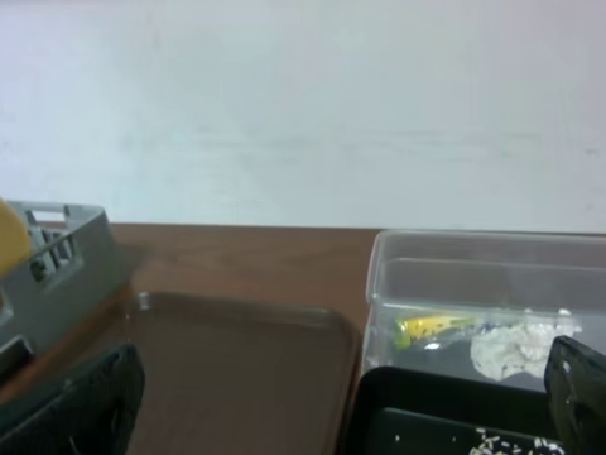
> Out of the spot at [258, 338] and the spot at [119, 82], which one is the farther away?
the spot at [119, 82]
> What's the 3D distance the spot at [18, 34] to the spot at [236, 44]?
333 mm
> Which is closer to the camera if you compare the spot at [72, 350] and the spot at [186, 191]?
the spot at [72, 350]
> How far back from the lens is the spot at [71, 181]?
727 mm
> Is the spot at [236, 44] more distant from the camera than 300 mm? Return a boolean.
true
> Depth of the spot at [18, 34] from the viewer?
634 mm
